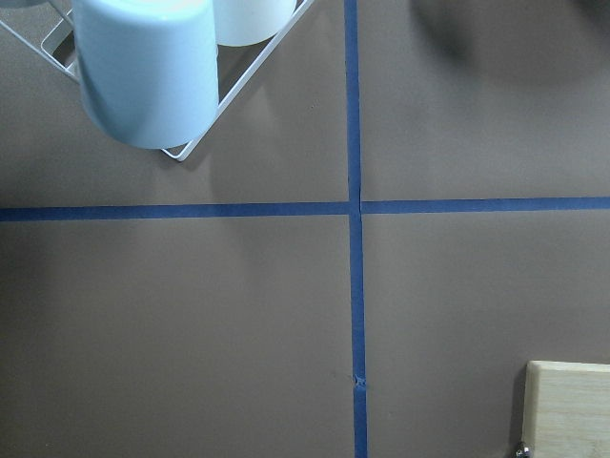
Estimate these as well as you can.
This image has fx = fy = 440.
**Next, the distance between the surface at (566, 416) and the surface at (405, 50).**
Around 30.4 centimetres

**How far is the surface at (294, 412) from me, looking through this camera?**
Around 34.0 centimetres

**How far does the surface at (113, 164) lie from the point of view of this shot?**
Around 33.9 centimetres

